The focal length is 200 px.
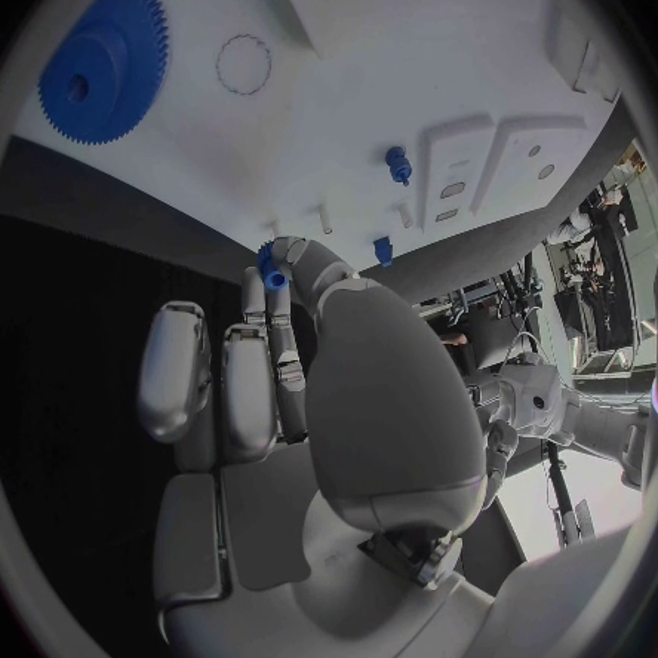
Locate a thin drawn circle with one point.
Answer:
(245, 65)

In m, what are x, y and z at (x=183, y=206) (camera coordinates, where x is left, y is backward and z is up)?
(0.095, -0.099, 0.064)

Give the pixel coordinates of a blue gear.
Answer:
[101,62]

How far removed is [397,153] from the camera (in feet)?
0.34

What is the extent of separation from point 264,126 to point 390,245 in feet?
0.53

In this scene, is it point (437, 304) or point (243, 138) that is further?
point (437, 304)

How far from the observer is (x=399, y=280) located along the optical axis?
1.233ft

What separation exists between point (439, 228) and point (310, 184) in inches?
6.36

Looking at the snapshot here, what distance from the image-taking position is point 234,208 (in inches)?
4.69

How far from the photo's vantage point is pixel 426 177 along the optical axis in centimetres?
12.5

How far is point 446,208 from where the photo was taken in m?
0.16

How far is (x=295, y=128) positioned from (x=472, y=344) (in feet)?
5.88

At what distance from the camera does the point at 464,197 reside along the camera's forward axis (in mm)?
151

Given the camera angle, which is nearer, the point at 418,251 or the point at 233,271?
the point at 233,271

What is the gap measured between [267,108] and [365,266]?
0.21 metres

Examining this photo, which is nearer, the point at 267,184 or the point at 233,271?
the point at 267,184

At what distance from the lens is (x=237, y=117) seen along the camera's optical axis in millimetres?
67

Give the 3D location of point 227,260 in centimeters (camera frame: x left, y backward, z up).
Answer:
(10.2, -18.1, 5.6)

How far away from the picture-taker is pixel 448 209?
0.16m
